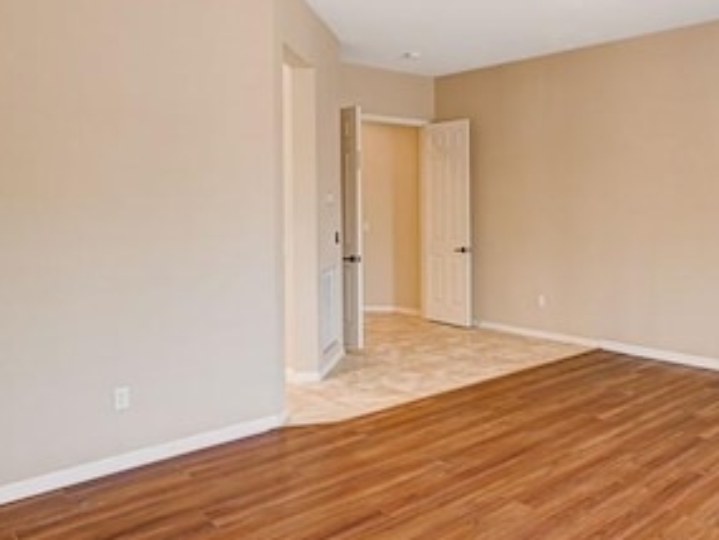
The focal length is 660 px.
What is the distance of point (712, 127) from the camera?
4.90m

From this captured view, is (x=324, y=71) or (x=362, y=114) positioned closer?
(x=324, y=71)

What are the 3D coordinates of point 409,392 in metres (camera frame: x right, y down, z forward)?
(0.42, 0.88, 4.98)

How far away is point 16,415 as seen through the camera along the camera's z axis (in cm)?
356

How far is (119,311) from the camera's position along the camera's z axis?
149 inches

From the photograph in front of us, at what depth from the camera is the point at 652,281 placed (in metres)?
5.51

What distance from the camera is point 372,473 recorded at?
3586 millimetres

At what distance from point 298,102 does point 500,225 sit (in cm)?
277

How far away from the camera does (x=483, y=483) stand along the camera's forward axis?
132 inches

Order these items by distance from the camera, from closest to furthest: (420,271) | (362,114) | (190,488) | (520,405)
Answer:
(190,488), (520,405), (362,114), (420,271)

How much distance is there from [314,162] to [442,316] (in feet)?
9.74

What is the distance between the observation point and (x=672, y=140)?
5.21 meters

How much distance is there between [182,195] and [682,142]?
395cm

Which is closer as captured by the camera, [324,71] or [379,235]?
[324,71]

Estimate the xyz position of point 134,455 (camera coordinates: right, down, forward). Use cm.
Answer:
(-113, 96, 391)

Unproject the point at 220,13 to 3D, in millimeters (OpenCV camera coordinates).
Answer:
(-774, -1510, 3938)

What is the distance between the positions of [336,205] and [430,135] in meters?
2.06

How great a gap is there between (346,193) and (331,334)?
130 cm

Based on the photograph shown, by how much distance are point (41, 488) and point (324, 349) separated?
2.37m

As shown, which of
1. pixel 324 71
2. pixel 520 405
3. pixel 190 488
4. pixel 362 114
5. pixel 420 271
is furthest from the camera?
pixel 420 271

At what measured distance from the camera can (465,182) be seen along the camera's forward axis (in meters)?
7.09

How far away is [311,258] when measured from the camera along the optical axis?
17.5 feet

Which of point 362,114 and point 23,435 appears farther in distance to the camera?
point 362,114
